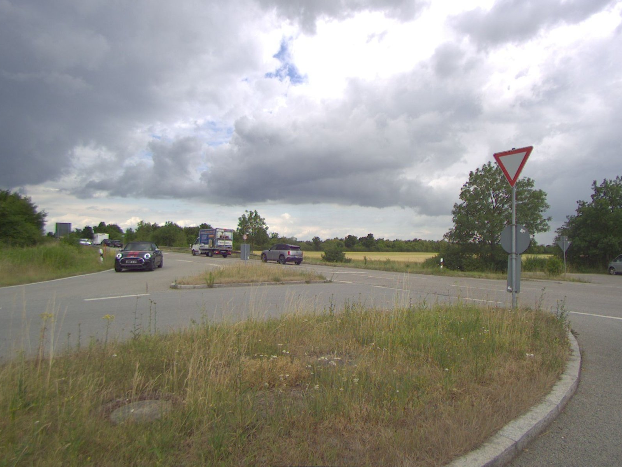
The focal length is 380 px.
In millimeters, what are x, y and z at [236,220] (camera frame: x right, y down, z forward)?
(-10914, -1754, 56475)

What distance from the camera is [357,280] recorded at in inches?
584

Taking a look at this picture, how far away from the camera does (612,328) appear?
6.96 meters

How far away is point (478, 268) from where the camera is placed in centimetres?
2457

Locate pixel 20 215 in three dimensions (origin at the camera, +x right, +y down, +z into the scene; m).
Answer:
(-24.30, -1.43, 32.28)

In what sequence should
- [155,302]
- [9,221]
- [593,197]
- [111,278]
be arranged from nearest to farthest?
1. [155,302]
2. [111,278]
3. [9,221]
4. [593,197]

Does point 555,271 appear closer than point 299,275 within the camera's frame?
No

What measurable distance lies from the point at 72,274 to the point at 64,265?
4779 millimetres

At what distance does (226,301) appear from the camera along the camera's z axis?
29.8 ft

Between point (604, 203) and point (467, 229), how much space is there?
15951 millimetres

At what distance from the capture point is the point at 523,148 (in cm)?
751

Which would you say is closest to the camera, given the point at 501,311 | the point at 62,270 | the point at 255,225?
the point at 501,311

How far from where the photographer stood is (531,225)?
28057 mm

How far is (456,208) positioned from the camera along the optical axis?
3192 cm

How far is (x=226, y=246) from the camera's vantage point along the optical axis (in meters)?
42.1

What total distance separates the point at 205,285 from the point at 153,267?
804 cm

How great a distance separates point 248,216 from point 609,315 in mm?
50642

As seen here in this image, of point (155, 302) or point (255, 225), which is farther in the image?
point (255, 225)

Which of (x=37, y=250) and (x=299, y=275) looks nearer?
(x=299, y=275)

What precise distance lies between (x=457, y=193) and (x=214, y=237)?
25051mm

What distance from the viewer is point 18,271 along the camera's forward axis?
54.1 ft

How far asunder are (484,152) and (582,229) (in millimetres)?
38453

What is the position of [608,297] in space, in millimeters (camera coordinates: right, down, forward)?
(9774, 2008, 12462)
